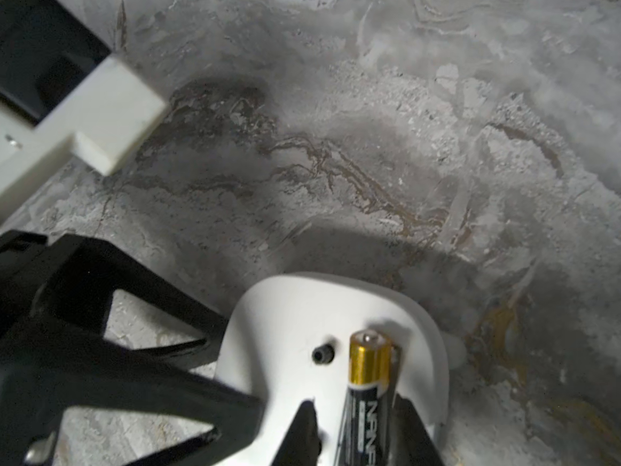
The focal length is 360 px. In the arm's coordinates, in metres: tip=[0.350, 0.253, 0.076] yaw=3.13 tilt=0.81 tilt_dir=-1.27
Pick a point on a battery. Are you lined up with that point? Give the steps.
Battery: at (366, 419)
Spot straight below the gripper: (372, 413)
Error right in the picture ≈ -0.002 m
Error up in the picture ≈ -0.002 m
Picture right, in the arm's axes = (cos(yaw), sin(yaw)) = (cos(3.13), sin(3.13)) = (-1.000, 0.012)
Picture up, in the arm's axes = (-sin(yaw), cos(yaw)) = (-0.012, -1.000)
Move = error right × picture right + error up × picture up = -0.002 × (-1.000, 0.012) + (-0.002) × (-0.012, -1.000) = (0.002, 0.002) m
New position = tip + move = (0.350, 0.253) + (0.002, 0.002) = (0.352, 0.255) m
Distance to move = √(0.002² + 0.002²) = 0.003 m
Lined up (within 0.02 m)? 0.003 < 0.02, so yes
